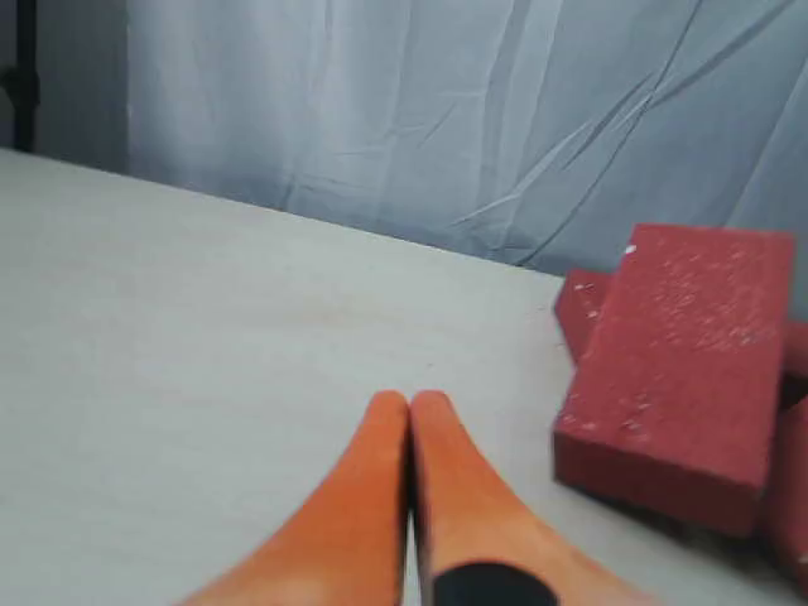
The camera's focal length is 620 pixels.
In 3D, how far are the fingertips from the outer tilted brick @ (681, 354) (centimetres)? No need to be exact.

Estimated at 34 cm.

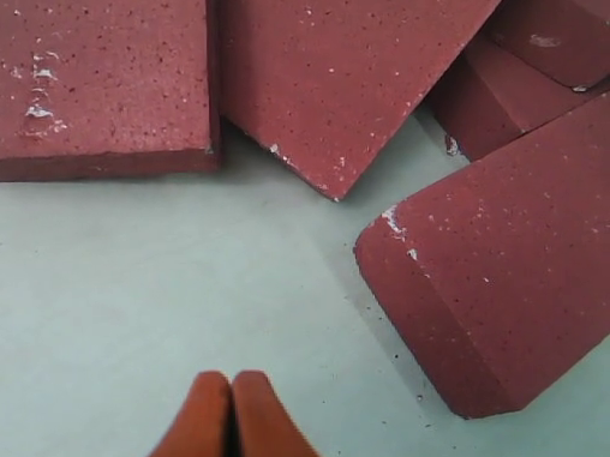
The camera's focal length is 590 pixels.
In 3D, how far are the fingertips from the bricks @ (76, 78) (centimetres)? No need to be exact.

Estimated at 19 cm.

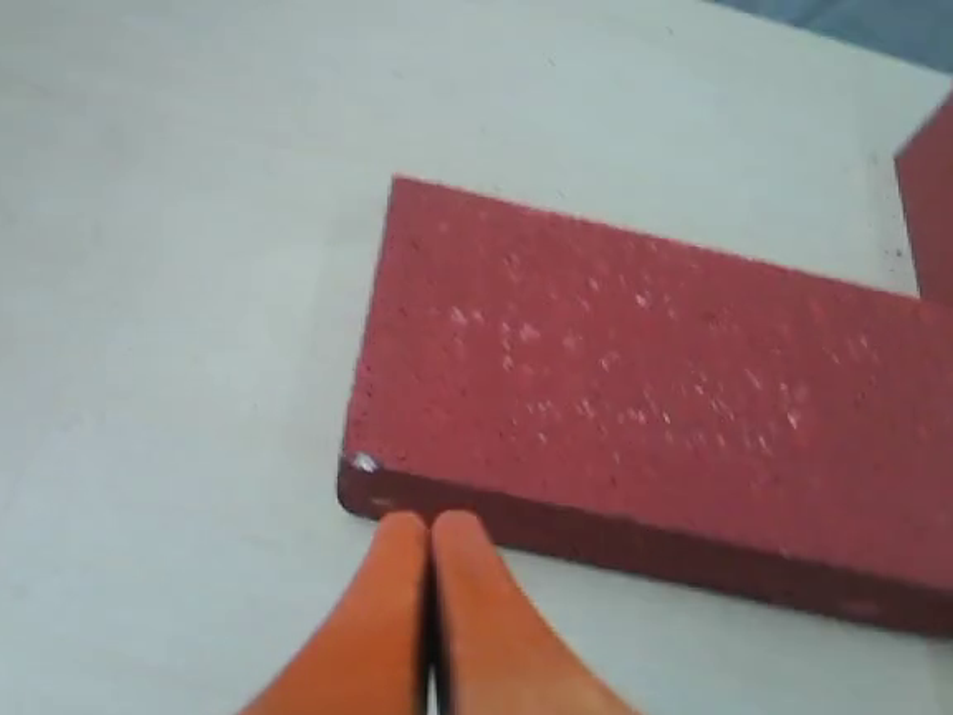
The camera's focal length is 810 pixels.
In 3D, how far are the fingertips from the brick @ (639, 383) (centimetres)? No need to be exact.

Estimated at 19 cm.

